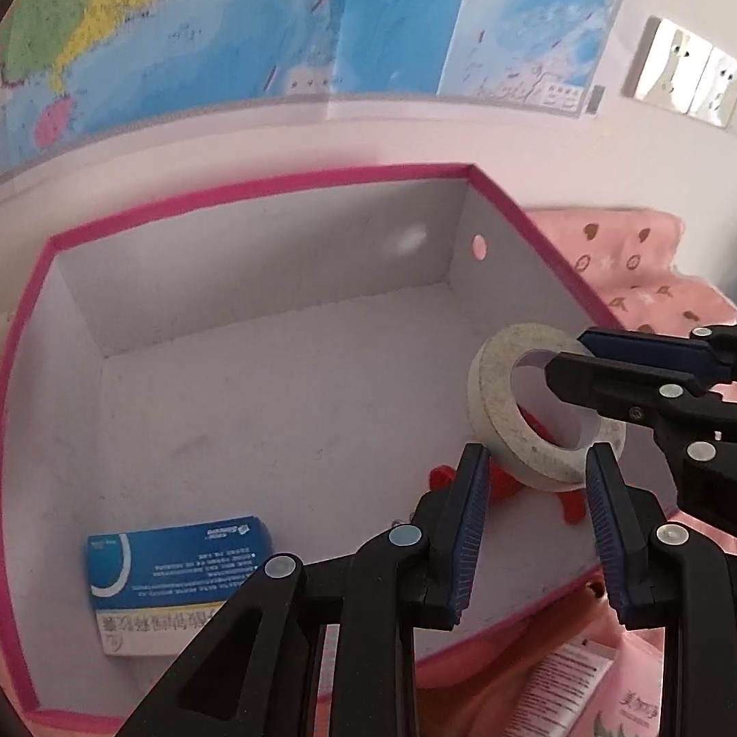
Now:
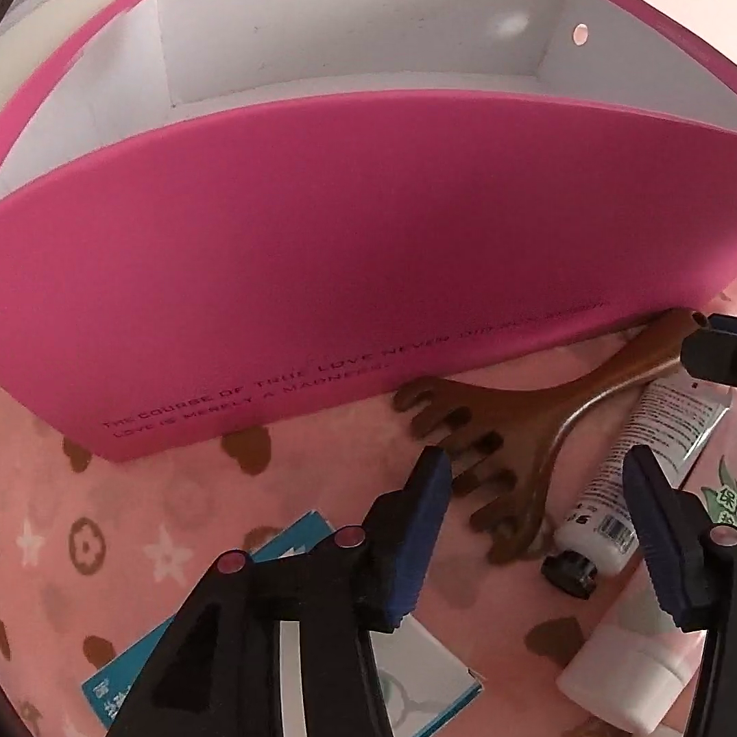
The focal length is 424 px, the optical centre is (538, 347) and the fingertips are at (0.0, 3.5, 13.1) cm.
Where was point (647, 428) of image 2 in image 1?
[540, 698]
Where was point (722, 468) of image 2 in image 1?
[598, 721]
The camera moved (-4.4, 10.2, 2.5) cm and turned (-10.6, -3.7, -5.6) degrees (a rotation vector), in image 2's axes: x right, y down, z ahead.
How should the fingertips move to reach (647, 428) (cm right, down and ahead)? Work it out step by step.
In image 1: (540, 698)
Lens distortion: too large to triangulate
Depth ≈ 14.5 cm
Right of the camera ≈ 3.9 cm
Down from the camera ≈ 2.9 cm
Offset = (right, down, depth) − fingertips = (3.9, 2.9, 14.5) − (0.0, 3.5, 13.1) = (3.9, -0.6, 1.4) cm
Between the fingers? no
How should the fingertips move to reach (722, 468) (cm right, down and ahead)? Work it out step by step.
In image 1: (598, 721)
Lens distortion: too large to triangulate
Depth ≈ 13.8 cm
Right of the camera ≈ 6.7 cm
Down from the camera ≈ 4.4 cm
Offset = (right, down, depth) − fingertips = (6.7, 4.4, 13.8) − (0.0, 3.5, 13.1) = (6.7, 0.9, 0.7) cm
Between the fingers? no
